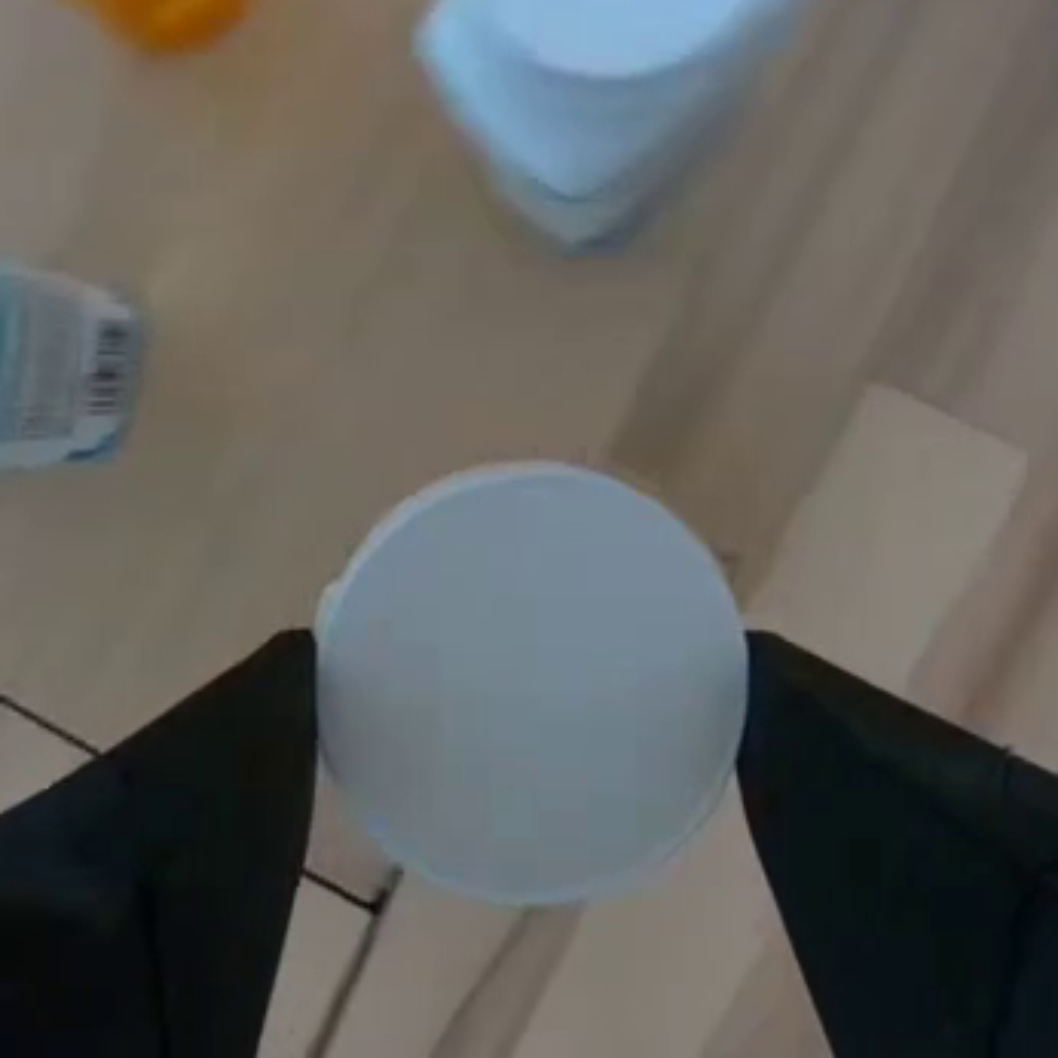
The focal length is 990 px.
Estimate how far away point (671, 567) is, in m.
0.099
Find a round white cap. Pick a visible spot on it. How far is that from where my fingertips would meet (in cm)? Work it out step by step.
Where the fingertips would meet: at (539, 691), depth ≈ 11.0 cm
Round white cap: at (533, 640), depth ≈ 10.0 cm
Forward = object depth − fingertip depth = 10.0 − 11.0 = -1.0 cm
Right of the fingertips ≈ -0.1 cm
Down from the fingertips ≈ -0.7 cm
Total distance = √(forward² + right² + down²) = √((-1.0)² + (-0.1)² + (-0.7)²) = 1.2 cm
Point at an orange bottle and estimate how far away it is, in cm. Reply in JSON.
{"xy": [172, 1], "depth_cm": 18.5}
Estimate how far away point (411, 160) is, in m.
0.198
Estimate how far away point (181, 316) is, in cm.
20.8
